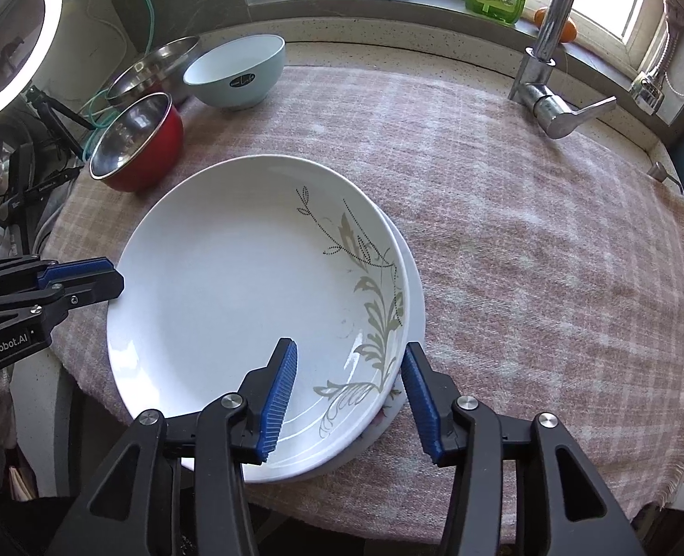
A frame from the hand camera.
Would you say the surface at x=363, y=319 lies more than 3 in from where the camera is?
Yes
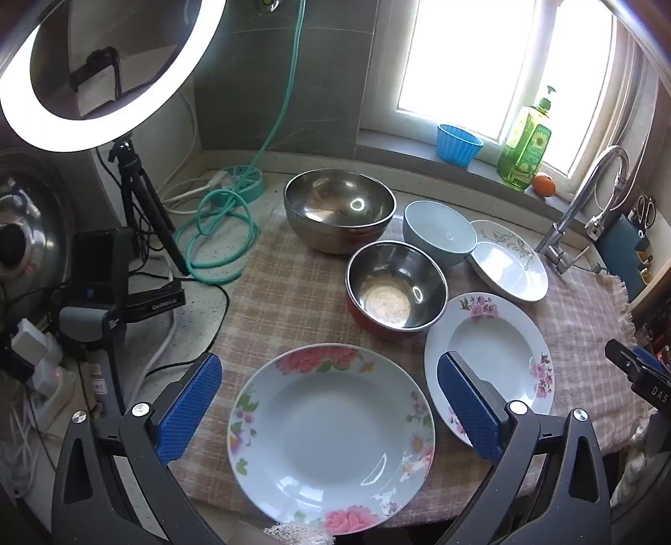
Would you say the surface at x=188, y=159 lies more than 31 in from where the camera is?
No
